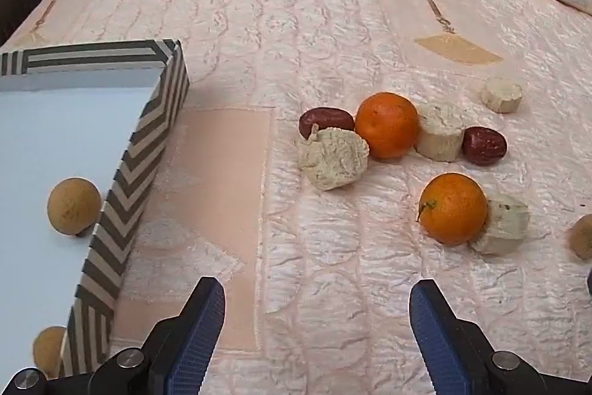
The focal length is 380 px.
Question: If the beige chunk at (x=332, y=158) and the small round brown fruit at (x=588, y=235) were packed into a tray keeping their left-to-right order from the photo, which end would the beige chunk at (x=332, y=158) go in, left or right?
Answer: left

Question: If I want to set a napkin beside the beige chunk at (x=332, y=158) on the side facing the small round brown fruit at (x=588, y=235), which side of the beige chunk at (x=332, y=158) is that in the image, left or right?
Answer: right

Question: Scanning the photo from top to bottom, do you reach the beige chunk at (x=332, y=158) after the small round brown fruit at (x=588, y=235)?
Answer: no

